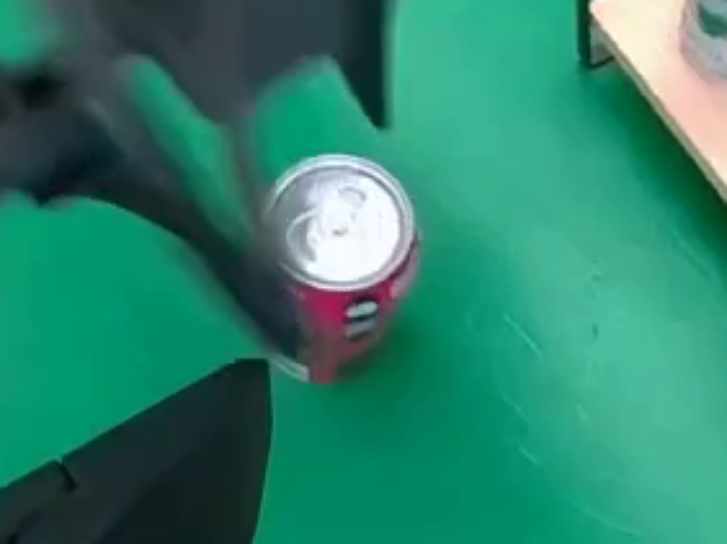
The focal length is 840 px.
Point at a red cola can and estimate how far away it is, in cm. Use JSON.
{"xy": [344, 233], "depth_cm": 31.4}
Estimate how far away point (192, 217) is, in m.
0.279
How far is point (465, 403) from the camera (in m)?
0.407
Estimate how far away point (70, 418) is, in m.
0.439
